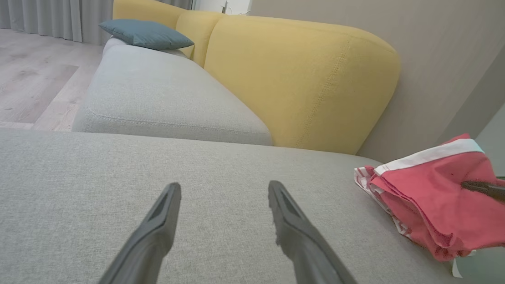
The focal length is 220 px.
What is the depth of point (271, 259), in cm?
22.5
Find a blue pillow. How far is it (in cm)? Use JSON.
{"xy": [146, 35], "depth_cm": 140.7}
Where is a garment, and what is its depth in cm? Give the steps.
Location: (432, 195)
Endpoints: (424, 150), (458, 256)
Size in the image = sqrt((458 - 424)^2 + (256 - 150)^2) = 111 px
Physical size: about 15.2 cm
Depth = focal length * physical size / size in the image = 220 * 15.2 / 111 = 30.1 cm
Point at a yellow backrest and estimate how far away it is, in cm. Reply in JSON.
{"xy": [296, 78], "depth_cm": 69.3}
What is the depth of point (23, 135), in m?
0.319
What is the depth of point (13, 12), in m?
2.517
